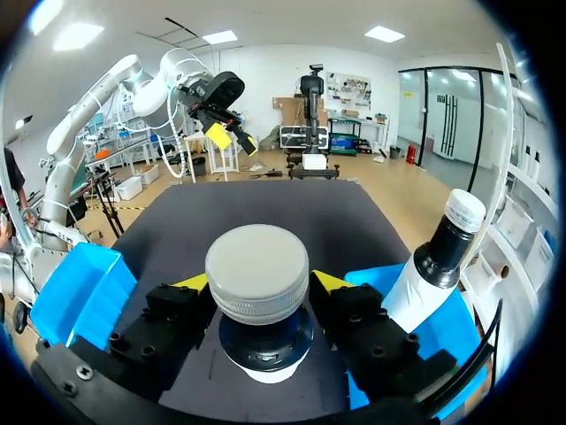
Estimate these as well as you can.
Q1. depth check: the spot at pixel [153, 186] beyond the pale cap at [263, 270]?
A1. yes

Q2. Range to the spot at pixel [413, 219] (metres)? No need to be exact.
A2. The spot at pixel [413, 219] sits about 1.64 metres away.

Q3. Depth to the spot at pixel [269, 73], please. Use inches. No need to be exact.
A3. Around 134 inches.

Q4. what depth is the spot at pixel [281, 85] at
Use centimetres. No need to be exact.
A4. Approximately 354 centimetres.

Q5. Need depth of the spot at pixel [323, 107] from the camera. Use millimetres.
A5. I'd say 3311 millimetres.

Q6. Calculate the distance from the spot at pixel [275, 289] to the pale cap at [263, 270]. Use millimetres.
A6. The distance is about 8 millimetres.

